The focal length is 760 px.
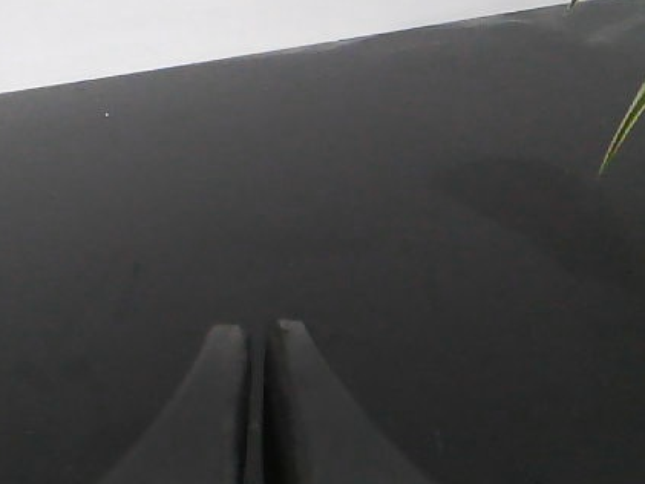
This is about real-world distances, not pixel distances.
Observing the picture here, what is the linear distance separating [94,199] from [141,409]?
241mm

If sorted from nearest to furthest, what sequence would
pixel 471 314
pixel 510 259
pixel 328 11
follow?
pixel 471 314 → pixel 510 259 → pixel 328 11

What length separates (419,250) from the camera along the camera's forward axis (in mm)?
456

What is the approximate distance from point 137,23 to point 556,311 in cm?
58.0

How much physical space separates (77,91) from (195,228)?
366 millimetres

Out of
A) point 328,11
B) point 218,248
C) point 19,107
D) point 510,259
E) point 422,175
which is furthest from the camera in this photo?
point 328,11

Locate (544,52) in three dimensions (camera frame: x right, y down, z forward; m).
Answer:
(0.210, -0.181, 0.733)

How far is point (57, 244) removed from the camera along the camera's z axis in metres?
0.503

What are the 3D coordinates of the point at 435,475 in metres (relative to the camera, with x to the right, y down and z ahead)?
(0.044, 0.093, 0.315)

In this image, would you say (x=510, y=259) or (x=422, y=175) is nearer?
(x=510, y=259)

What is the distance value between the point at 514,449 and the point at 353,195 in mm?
238

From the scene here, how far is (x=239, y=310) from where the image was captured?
420mm

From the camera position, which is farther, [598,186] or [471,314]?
[598,186]

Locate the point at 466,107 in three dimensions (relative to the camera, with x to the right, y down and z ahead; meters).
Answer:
(0.119, -0.112, 0.636)

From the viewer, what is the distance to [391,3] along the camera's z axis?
83.6 cm

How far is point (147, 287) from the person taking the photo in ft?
1.467

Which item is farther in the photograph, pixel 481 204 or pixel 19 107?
pixel 19 107

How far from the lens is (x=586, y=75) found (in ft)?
2.212

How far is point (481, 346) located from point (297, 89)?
0.402 meters

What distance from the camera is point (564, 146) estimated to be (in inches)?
21.97

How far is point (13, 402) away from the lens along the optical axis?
370 millimetres

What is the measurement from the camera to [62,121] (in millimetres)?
706

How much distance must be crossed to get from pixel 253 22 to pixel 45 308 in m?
0.485
